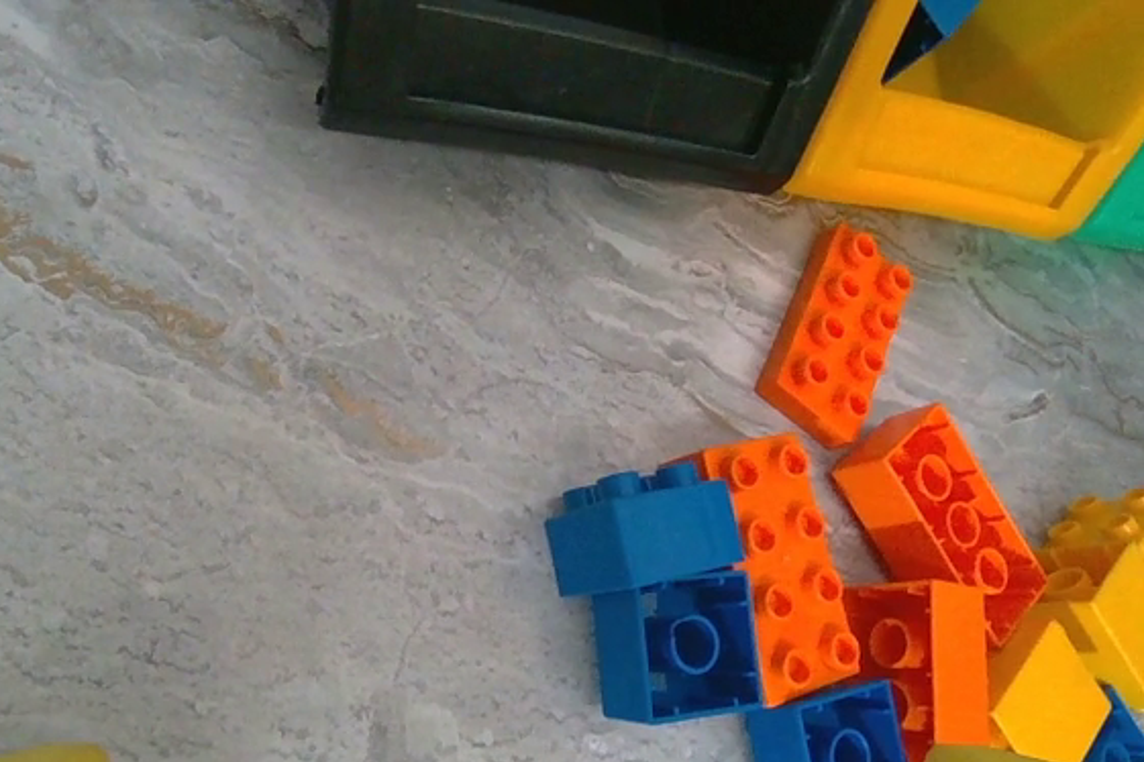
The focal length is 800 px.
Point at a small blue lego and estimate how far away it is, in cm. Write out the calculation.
Location: (678, 642)
Edge pixels: (599, 660), (754, 639)
Size in the image = sqrt((754 - 599)^2 + (660 - 639)^2) = 156 px
Actual size: about 3.6 cm
Depth = focal length * actual size / size in the image = 800 * 3.6 / 156 = 18.5 cm
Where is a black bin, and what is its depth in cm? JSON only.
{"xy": [686, 90], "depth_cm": 18.3}
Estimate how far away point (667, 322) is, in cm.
22.0
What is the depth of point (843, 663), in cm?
19.7
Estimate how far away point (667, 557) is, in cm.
16.9
